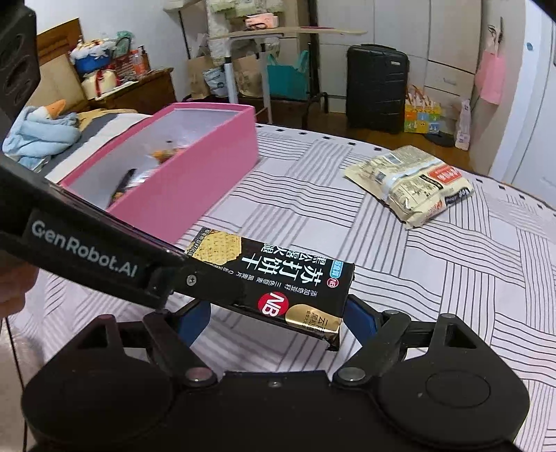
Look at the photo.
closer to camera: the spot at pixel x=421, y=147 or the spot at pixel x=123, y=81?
spot at pixel x=123, y=81
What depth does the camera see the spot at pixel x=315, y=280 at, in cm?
13.2
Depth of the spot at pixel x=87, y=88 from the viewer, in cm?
90.2
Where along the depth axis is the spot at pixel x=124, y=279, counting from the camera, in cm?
7.0
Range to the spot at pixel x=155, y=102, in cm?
114.6
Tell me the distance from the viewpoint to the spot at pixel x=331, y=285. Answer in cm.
13.0
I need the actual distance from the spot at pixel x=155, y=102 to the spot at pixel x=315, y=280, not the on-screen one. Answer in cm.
143.6
